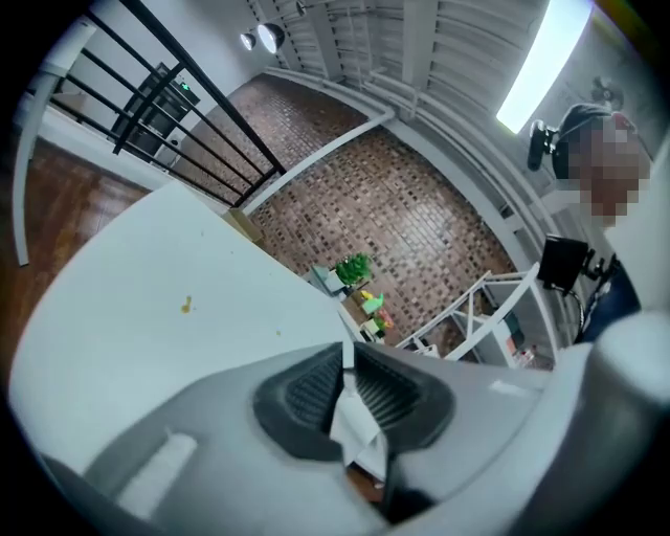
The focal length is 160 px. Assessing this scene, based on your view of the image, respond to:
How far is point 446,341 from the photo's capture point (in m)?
1.210

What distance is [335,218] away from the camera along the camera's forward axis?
1546 millimetres

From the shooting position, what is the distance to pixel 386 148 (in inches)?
60.71

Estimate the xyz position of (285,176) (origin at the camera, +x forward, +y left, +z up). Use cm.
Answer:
(154.2, 60.0, 94.5)

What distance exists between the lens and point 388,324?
3.286 ft

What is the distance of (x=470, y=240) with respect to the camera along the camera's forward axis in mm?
1277

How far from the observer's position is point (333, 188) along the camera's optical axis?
1588mm

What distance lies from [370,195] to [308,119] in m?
1.635

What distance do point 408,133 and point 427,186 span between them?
0.805 meters

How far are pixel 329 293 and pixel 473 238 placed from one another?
1.492m

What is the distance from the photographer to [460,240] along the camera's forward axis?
1.300 metres

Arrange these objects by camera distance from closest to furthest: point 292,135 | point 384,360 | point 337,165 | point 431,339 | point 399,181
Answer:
1. point 384,360
2. point 431,339
3. point 399,181
4. point 337,165
5. point 292,135

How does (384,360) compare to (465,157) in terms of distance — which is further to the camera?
(465,157)

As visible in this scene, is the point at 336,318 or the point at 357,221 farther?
the point at 357,221

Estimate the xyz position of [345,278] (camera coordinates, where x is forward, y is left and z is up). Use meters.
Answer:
(0.832, -0.030, -0.085)

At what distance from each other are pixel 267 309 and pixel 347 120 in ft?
8.020

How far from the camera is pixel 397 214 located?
1.443 meters

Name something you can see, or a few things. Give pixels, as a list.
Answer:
- white scrap (354, 425)
